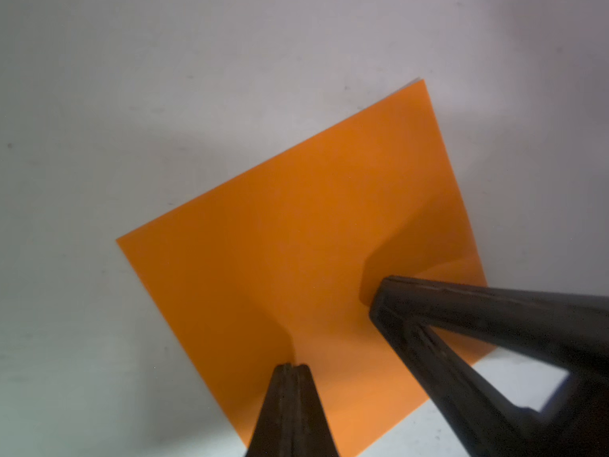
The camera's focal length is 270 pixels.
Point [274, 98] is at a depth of 86 millimetres.
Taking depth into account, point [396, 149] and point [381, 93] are 19 millimetres apart.
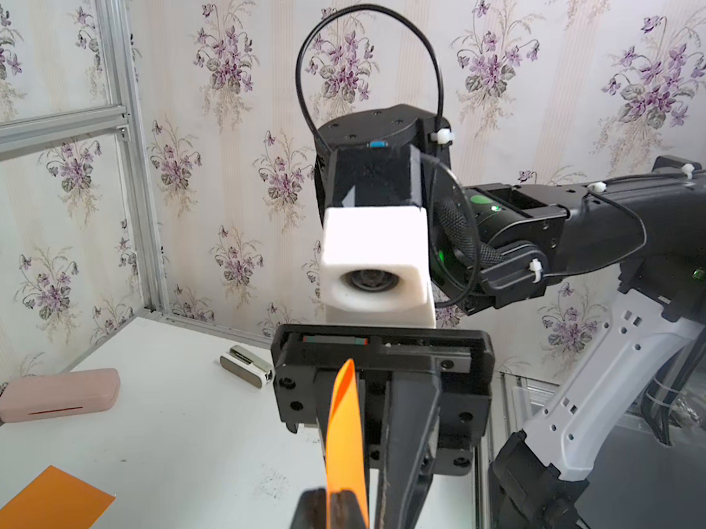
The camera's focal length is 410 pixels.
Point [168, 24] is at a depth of 733 millimetres.
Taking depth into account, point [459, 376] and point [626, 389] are 324 millimetres apart.
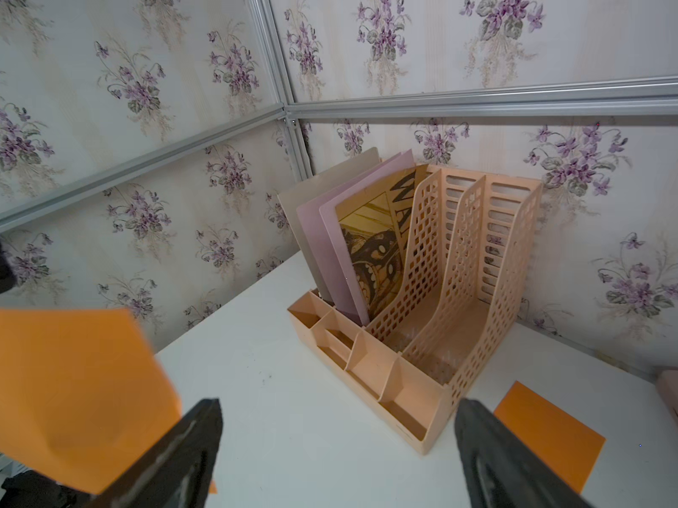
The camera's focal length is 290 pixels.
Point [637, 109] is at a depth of 326 millimetres.
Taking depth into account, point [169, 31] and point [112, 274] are 512 millimetres apart.
